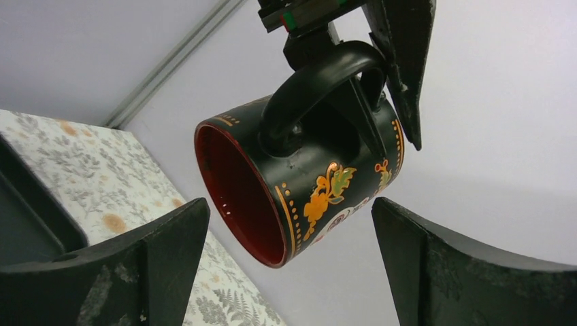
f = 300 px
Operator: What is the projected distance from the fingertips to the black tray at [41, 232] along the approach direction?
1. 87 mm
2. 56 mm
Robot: 1.
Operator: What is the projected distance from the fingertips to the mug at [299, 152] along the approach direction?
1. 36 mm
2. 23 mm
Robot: 2.
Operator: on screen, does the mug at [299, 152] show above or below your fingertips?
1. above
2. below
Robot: 1.
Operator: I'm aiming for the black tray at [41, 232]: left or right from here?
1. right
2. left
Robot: 2.
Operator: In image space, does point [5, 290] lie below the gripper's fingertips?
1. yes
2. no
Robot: 1.
